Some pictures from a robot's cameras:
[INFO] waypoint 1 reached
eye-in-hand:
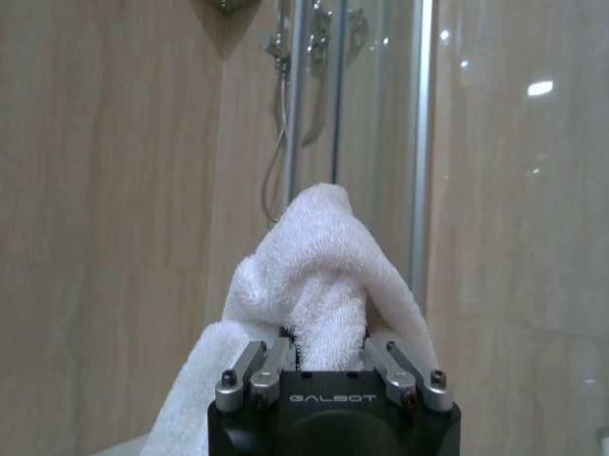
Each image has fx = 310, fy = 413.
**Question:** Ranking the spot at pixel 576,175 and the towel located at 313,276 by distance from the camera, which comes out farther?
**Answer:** the spot at pixel 576,175

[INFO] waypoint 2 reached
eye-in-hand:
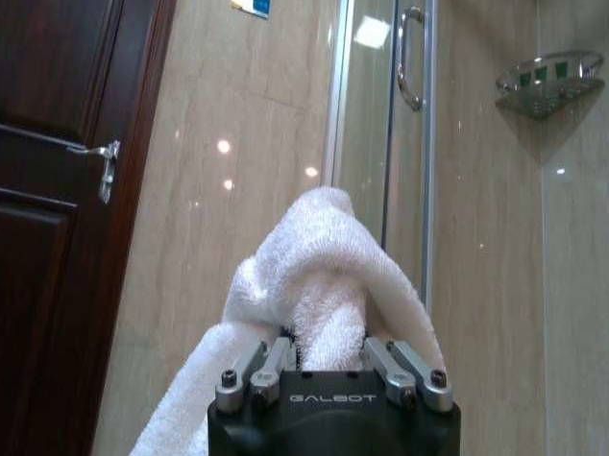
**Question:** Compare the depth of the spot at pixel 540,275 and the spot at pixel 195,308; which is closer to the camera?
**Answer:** the spot at pixel 195,308

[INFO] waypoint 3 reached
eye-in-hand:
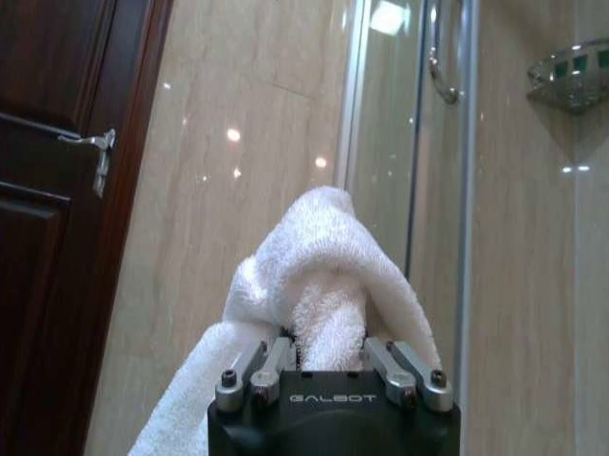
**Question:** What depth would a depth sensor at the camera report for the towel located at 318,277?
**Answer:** ~0.182 meters

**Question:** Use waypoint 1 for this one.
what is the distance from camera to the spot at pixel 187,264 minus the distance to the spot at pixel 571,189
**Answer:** ~0.601 meters

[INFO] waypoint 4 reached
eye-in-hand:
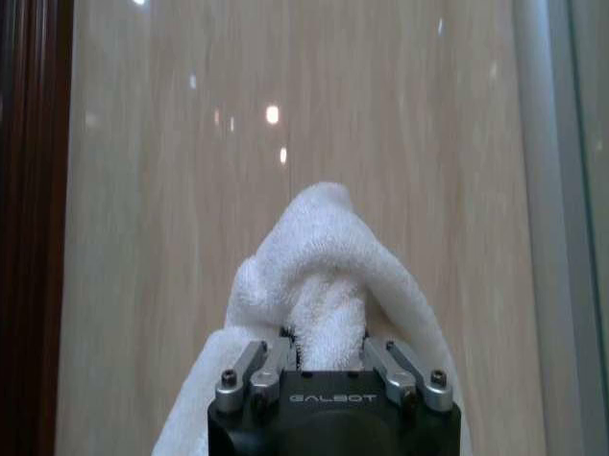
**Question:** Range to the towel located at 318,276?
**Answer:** ~0.185 meters

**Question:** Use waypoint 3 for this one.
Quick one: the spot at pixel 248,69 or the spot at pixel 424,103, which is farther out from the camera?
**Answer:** the spot at pixel 248,69

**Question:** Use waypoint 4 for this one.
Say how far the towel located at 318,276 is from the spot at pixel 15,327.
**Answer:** ~0.290 meters

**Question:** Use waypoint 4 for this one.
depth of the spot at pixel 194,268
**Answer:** ~0.311 meters

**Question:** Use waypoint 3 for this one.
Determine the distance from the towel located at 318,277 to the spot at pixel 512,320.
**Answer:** ~1.045 meters

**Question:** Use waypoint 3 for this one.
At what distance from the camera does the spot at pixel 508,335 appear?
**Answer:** ~0.960 meters

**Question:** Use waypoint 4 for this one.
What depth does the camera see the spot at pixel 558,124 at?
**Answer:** ~0.298 meters

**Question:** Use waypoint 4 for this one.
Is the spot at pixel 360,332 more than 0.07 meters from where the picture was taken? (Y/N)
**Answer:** Y

